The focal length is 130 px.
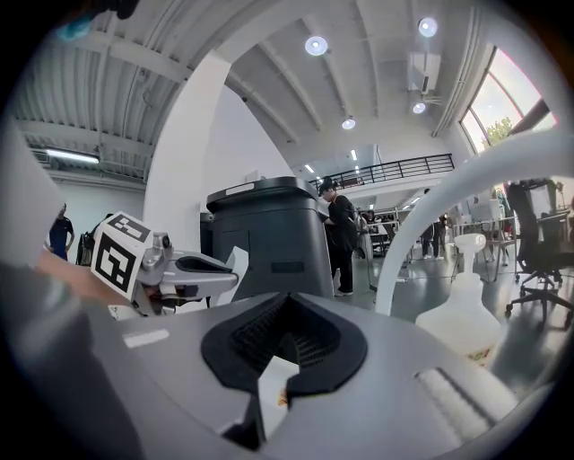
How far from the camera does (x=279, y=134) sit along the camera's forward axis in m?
5.24

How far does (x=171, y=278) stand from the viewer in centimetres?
13.4

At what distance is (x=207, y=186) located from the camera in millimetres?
1429

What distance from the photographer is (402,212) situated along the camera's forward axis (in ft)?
13.99

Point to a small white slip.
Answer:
[272,384]

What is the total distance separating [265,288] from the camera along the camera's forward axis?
482 millimetres

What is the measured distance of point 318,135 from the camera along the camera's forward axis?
5.12 meters

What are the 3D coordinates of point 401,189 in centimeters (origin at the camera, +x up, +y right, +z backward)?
(136.0, 410.0, -403.8)

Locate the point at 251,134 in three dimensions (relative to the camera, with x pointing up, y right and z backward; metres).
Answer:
(1.755, -0.725, -2.244)

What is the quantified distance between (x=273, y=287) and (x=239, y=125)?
2.64m

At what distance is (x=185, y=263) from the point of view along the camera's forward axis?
17.2 centimetres

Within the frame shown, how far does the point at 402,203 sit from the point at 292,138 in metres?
5.54

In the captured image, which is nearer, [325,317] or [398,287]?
[325,317]

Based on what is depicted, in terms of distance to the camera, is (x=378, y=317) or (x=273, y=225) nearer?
(x=378, y=317)

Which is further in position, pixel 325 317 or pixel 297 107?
pixel 297 107

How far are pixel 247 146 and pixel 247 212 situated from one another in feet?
7.05

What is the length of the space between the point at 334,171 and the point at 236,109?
5039 mm

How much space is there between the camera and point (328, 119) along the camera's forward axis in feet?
14.67

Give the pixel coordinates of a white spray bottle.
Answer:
(462, 314)
